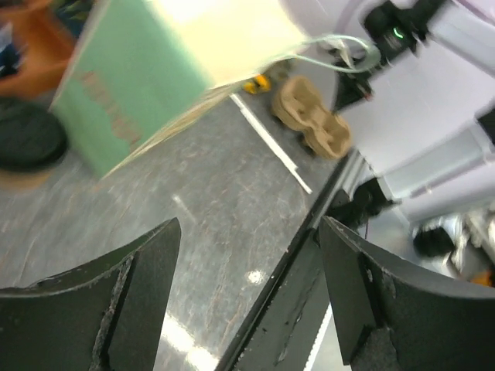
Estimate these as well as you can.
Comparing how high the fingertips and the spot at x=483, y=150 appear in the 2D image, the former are lower.
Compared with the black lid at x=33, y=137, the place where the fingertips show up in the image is lower.
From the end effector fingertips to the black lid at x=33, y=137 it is 27 cm.
